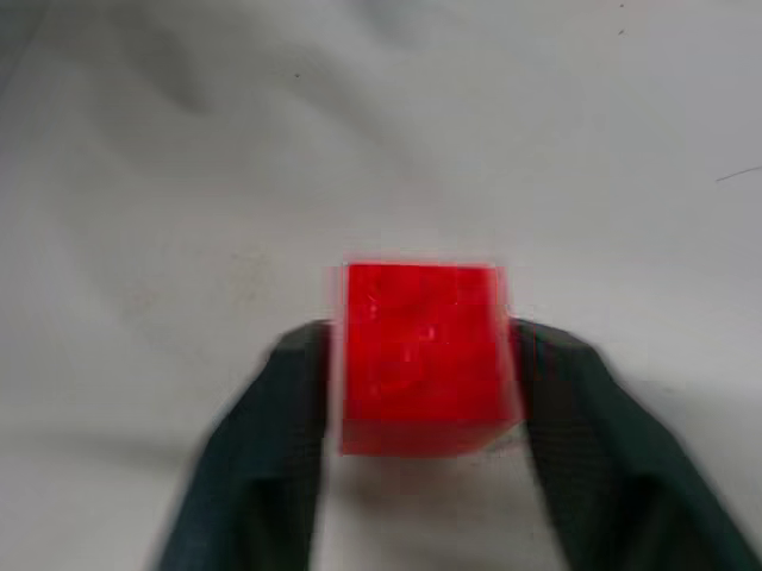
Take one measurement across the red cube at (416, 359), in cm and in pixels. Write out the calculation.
Physical size ~ 3.3 cm
Endpoints: (343, 358), (512, 362)
Apparent size = sqrt((512 - 343)**2 + (362 - 358)**2) = 169 px
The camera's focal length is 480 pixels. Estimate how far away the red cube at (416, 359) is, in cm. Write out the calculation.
Distance = focal length * physical size / apparent size = 480 * 3.3 / 169 = 9.4 cm
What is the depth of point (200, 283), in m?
0.13
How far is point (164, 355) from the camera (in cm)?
12.0
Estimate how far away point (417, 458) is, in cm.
10.0
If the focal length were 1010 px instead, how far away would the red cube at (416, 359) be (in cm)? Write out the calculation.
Distance = focal length * physical size / apparent size = 1010 * 3.3 / 169 = 19.7 cm
